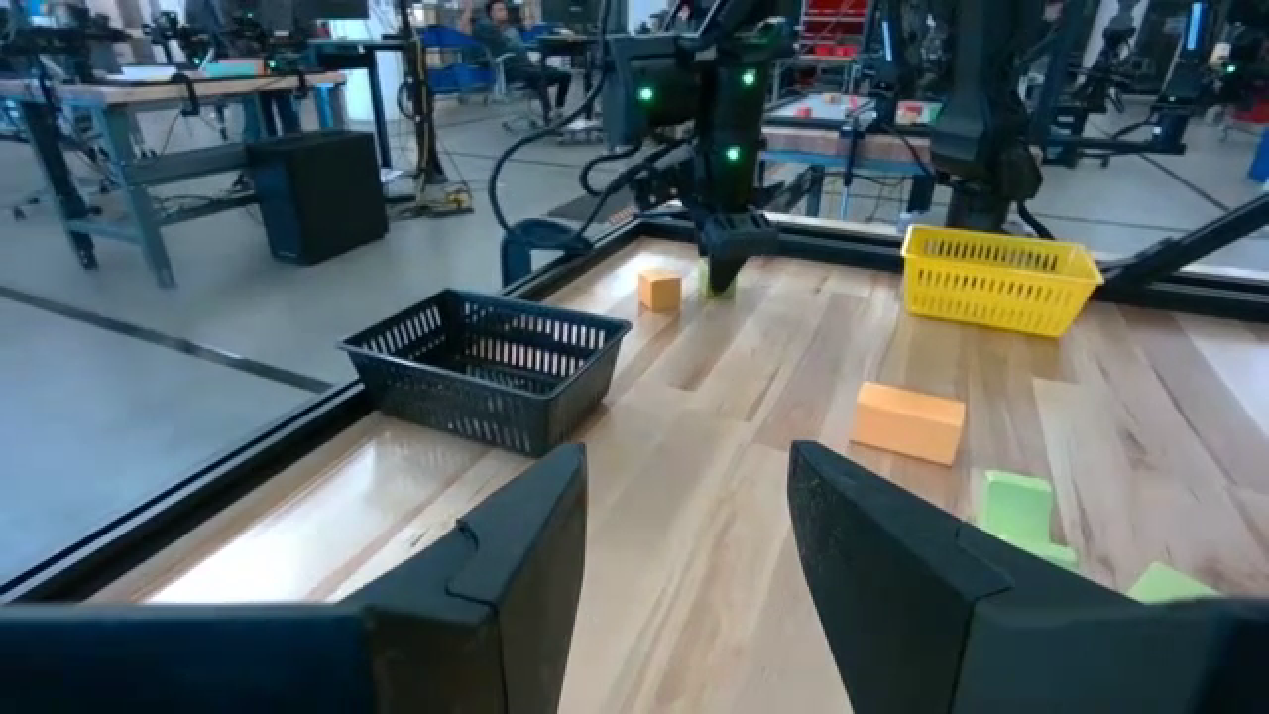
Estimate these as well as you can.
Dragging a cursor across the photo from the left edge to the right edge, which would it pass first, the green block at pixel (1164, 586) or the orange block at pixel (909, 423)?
the orange block

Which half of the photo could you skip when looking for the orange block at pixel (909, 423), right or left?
left

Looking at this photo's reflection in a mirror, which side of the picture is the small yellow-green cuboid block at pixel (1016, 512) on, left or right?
left

